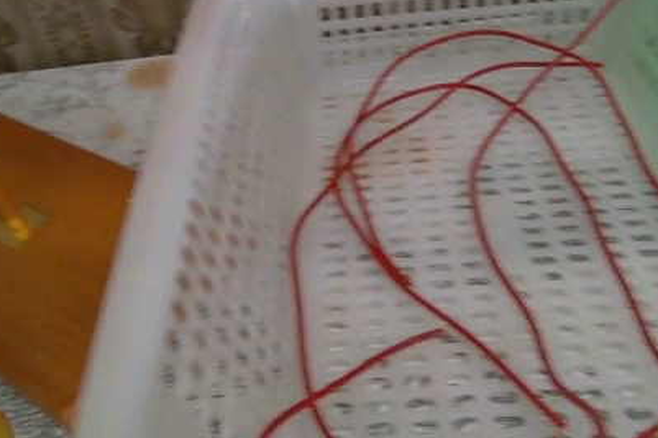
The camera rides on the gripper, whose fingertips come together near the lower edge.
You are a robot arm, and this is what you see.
1. How far to the left or right of where the gripper is pointing is the white basket at (169, 301)? Give it in cm. Answer in JSON. Count right as positive.
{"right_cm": -4.3}
2. How far does the hand have to reach forward to get level with the white basket at (169, 301)? Give it in cm. Answer in JSON.
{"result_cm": 7.3}
